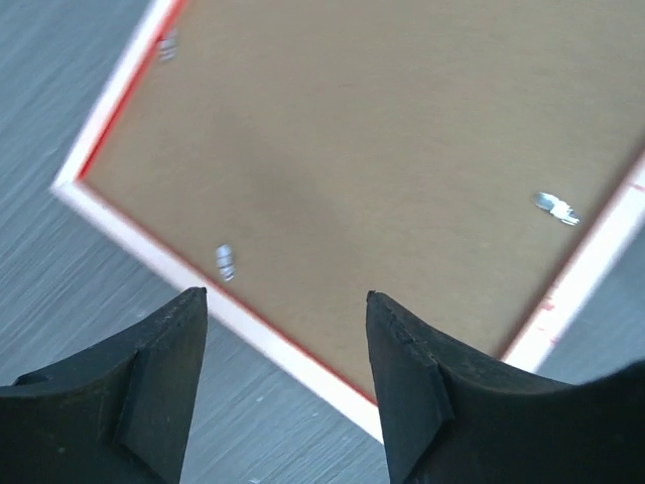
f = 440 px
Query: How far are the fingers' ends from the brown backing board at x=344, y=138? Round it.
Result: 18 cm
